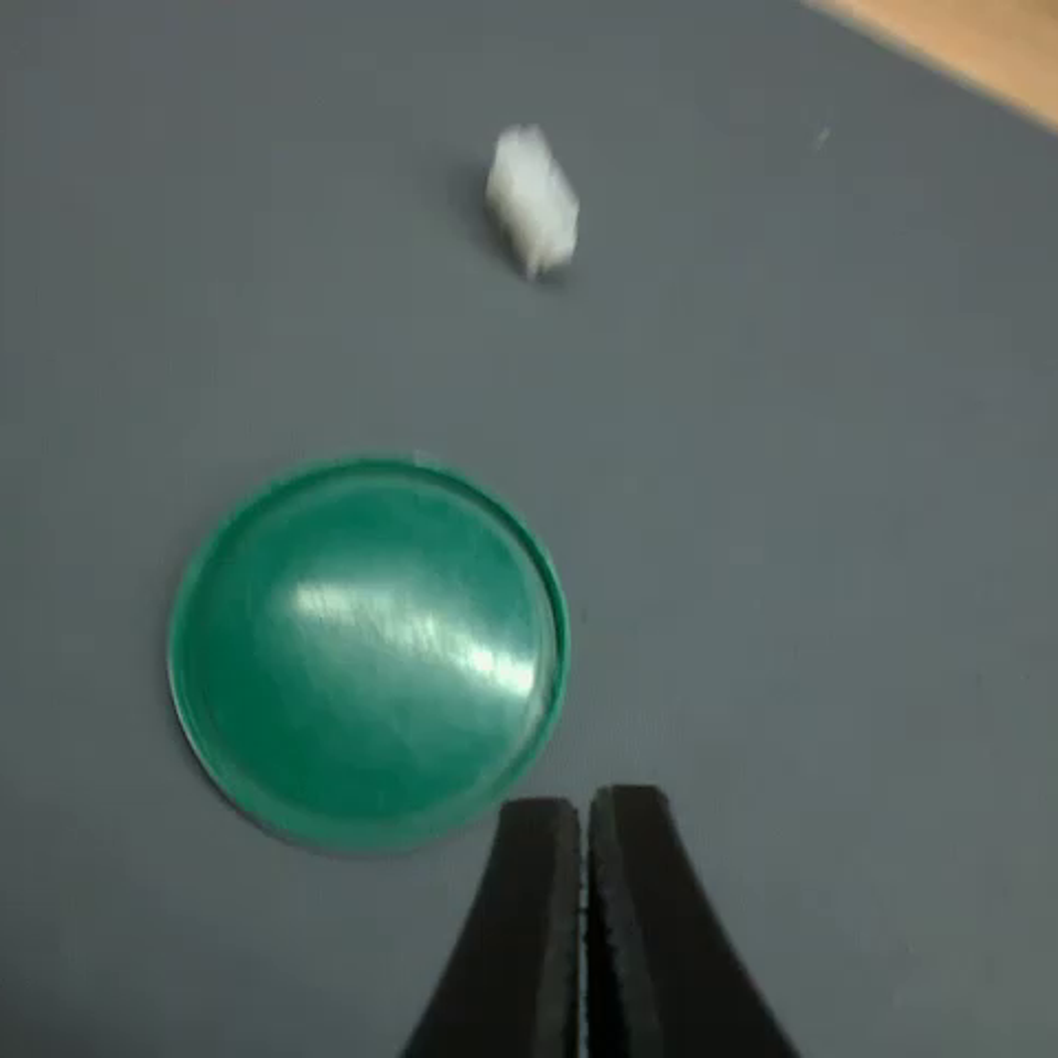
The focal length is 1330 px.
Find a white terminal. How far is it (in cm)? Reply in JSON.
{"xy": [530, 192], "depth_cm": 32.2}
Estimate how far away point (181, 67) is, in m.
0.343
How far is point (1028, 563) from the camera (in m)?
0.321
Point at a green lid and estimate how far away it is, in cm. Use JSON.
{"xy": [369, 622], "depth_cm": 30.2}
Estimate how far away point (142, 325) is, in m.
0.323
